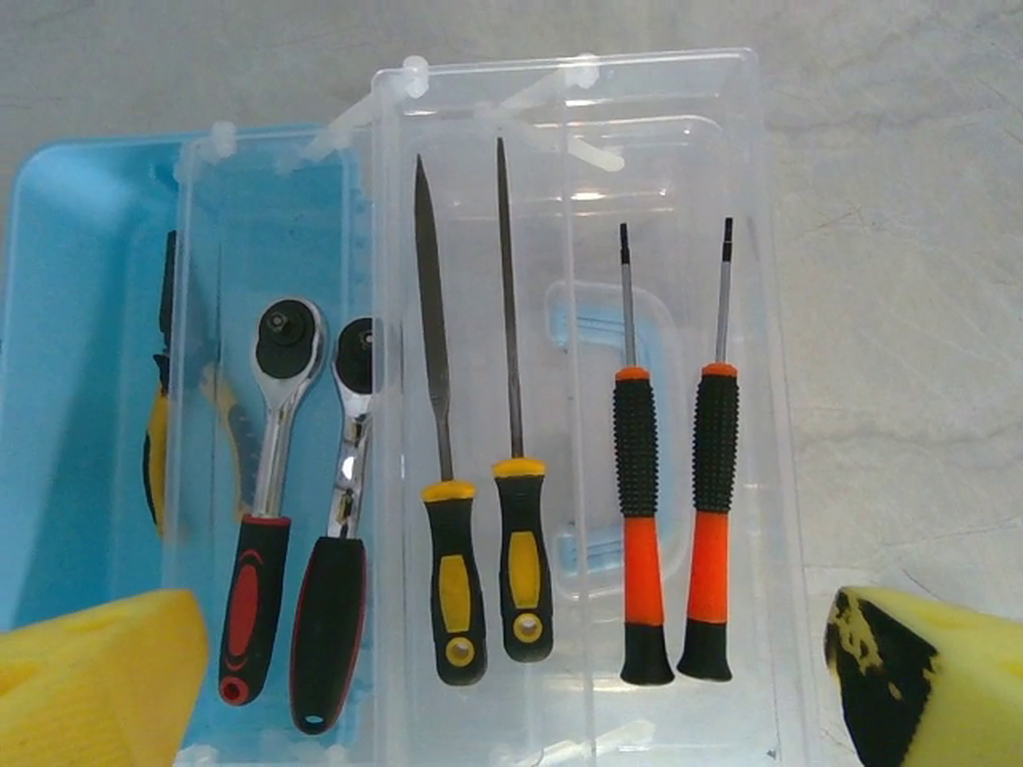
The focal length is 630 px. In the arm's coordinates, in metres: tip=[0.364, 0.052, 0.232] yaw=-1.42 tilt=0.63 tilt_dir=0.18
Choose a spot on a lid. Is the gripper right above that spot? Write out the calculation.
Lid: at (560, 400)
Going straight down, the gripper lands at: (520, 557)
Offset right in the image ≈ 0.020 m
Offset up in the image ≈ 0.066 m
Image right, in the arm's axes = (cos(yaw), sin(yaw)) = (cos(-1.42), sin(-1.42)) = (0.150, -0.989)
Image up, in the arm's axes = (-sin(yaw), cos(yaw)) = (0.989, 0.150)
Move = offset right · image right + offset up · image up = 0.020 · (0.150, -0.989) + 0.066 · (0.989, 0.150) = (0.068, -0.010) m
New position = tip + move = (0.364, 0.052) + (0.068, -0.010) = (0.432, 0.042) m
Distance to move = √(0.068² + (-0.010)²) = 0.069 m
Lined up (within 0.02 m)? 0.069 ≥ 0.02, so no
